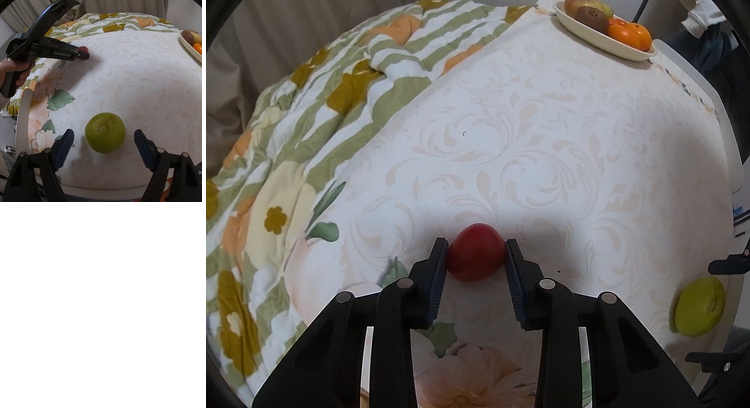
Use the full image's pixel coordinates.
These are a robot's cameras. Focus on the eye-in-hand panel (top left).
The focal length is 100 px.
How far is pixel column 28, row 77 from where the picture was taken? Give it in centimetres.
Around 57.4 centimeters.

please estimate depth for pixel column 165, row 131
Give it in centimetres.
Around 12.1 centimeters.

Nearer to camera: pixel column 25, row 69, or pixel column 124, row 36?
Pixel column 25, row 69.

